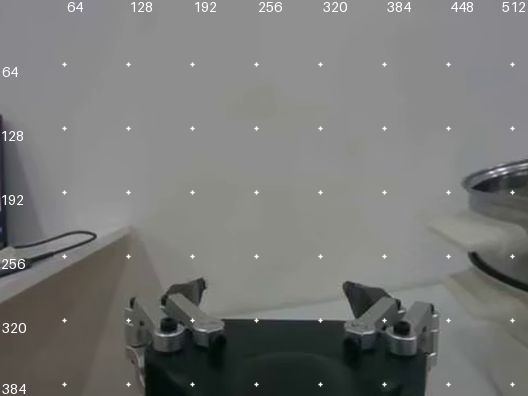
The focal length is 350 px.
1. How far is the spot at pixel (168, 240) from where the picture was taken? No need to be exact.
26 inches.
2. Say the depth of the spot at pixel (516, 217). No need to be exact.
11 inches.
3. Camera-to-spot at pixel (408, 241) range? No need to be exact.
25 inches.
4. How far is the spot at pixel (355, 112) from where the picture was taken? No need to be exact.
24 inches.
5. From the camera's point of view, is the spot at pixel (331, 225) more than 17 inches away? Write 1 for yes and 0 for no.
1
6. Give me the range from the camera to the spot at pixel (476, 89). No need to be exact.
23 inches.
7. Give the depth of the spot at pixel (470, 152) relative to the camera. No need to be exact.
24 inches.
